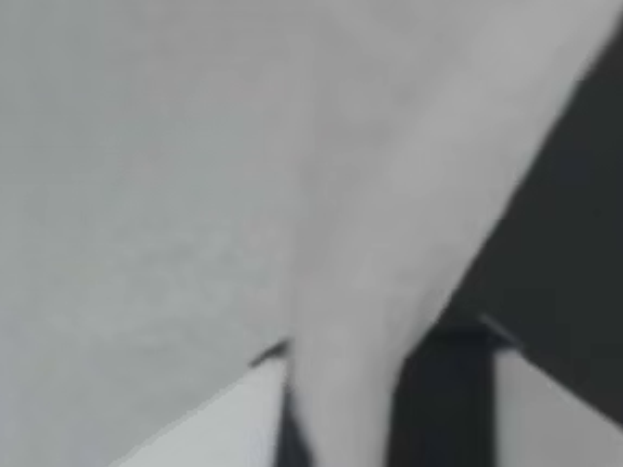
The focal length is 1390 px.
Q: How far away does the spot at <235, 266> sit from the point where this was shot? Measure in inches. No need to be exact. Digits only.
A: 10
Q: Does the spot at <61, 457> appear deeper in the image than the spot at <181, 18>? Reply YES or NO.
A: NO
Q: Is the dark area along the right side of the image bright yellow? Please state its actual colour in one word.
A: Black
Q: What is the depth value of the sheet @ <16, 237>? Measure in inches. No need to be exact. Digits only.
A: 9
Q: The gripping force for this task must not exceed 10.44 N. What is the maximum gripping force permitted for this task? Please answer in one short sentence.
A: The maximum permitted gripping force is 10.44 N.
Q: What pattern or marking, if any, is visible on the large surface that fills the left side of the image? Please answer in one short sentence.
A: The surface is largely plain, with only faint, blurred mottling.
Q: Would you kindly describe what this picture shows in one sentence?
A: The picture is a blurred close view of a pale grey-white, sheet-like material that narrows towards the bottom between what appear to be gripper fingers, with a dark area on the right.
